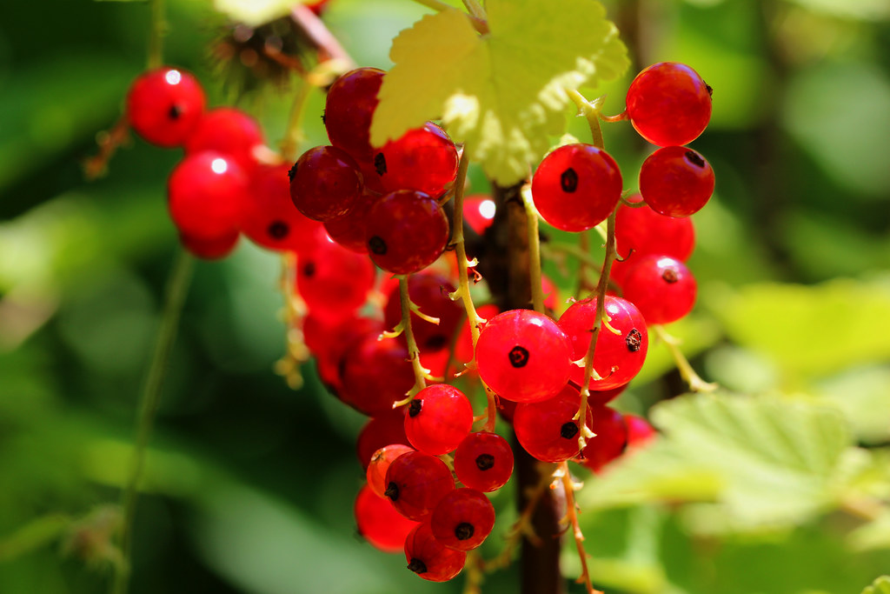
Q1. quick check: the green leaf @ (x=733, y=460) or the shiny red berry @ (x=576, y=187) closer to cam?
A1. shiny red berry

